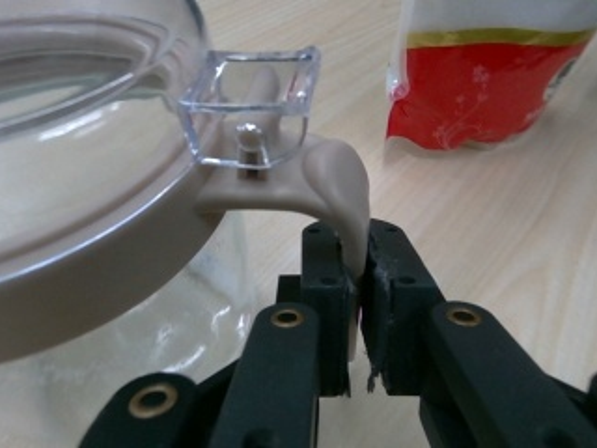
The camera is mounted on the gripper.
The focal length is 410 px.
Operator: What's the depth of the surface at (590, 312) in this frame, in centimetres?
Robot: 14.6 cm
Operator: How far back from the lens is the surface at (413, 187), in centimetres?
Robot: 18.9 cm
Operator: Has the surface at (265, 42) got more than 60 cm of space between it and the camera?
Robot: No
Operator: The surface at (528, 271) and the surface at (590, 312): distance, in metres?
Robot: 0.025 m
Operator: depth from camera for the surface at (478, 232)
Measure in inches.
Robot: 6.7 in
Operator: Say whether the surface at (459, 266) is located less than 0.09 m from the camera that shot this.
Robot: No
